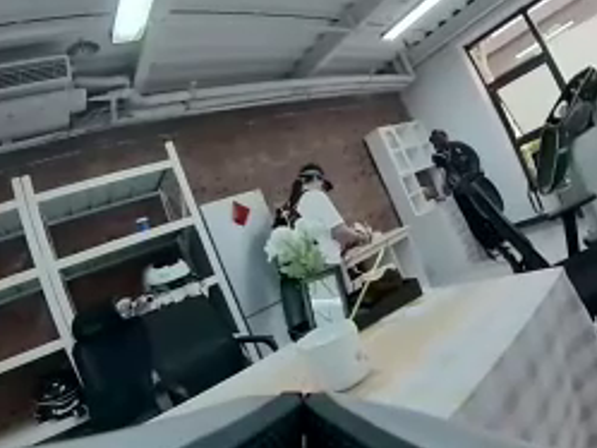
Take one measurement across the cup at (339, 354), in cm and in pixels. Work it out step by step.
True size ~ 9.4 cm
Endpoints: (307, 370), (361, 345)
Size in pixels = sqrt((361 - 307)**2 + (370 - 345)**2) = 60 px
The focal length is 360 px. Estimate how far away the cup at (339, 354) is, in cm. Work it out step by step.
Distance = focal length * true size / size in pixels = 360 * 9.4 / 60 = 56.4 cm
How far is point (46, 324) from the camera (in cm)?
217.7
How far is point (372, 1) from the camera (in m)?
2.989
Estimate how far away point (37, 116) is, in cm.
219.5
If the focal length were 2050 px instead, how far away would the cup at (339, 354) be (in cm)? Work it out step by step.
Distance = focal length * true size / size in pixels = 2050 * 9.4 / 60 = 321.2 cm
